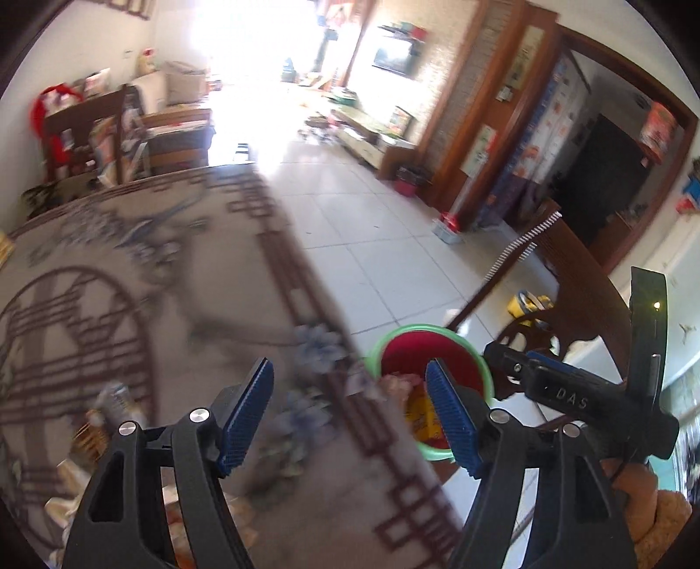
If you stretched a string from point column 389, row 433 straight to the cluttered shelf located at column 179, row 137, how long would it be?

~84.7 in

For the log: distance between point column 320, row 240 and point column 280, row 132?

I'd say 80.9 in.

From where this photo was taken, how far away is point column 384, row 444?

That's 10.0 in.

Which is the closer of the two, point column 280, row 132 or the cluttered shelf located at column 179, row 137?

Closer: the cluttered shelf located at column 179, row 137

From this vantage point, how far off is point column 232, row 208?

That's 16.9 in.

What depth would a depth sensor at the camera report for point column 515, row 97?

Roughly 51.5 in.

